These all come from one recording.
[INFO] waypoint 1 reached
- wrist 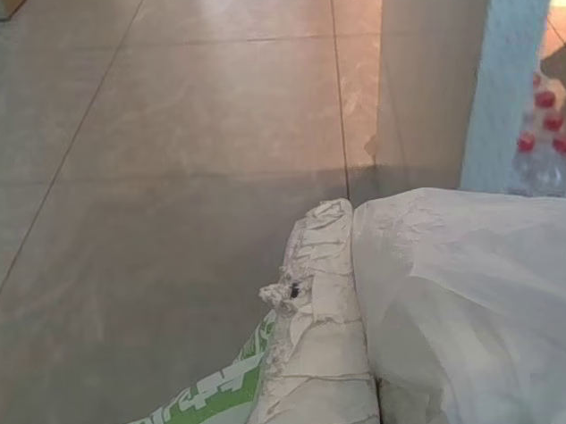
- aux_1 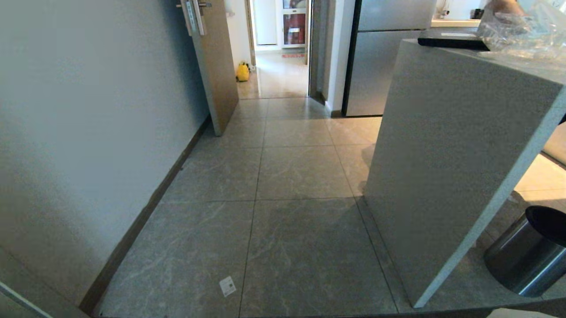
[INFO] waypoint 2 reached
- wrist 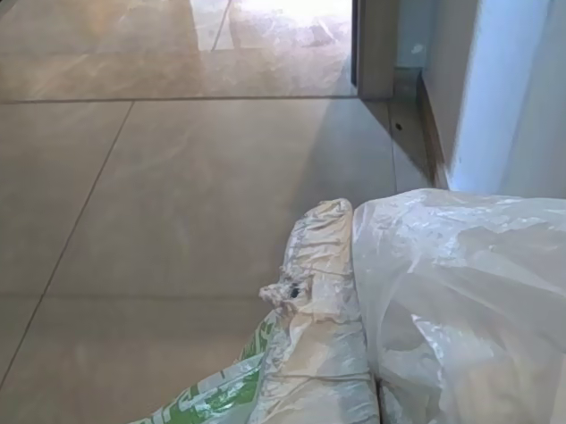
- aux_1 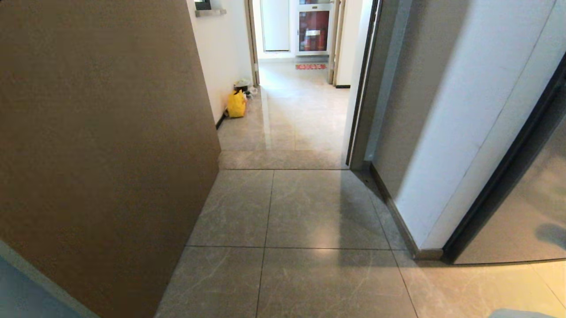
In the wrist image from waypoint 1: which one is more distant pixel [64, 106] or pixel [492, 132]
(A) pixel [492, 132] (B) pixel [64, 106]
(B) pixel [64, 106]
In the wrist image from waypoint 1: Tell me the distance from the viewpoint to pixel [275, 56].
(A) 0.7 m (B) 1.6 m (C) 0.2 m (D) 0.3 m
(B) 1.6 m
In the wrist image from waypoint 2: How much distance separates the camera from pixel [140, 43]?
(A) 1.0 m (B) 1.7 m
(B) 1.7 m
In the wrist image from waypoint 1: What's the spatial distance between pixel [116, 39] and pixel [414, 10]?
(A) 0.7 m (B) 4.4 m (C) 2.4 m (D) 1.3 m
(D) 1.3 m
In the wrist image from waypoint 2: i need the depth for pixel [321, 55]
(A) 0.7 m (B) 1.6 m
(B) 1.6 m
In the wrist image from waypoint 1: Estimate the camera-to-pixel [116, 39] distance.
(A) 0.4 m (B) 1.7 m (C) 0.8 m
(B) 1.7 m
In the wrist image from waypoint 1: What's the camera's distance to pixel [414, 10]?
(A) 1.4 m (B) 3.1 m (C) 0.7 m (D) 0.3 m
(C) 0.7 m
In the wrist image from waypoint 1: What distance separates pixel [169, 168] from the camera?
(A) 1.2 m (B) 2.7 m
(A) 1.2 m
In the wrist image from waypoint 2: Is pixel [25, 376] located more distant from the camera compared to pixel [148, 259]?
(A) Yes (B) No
(B) No
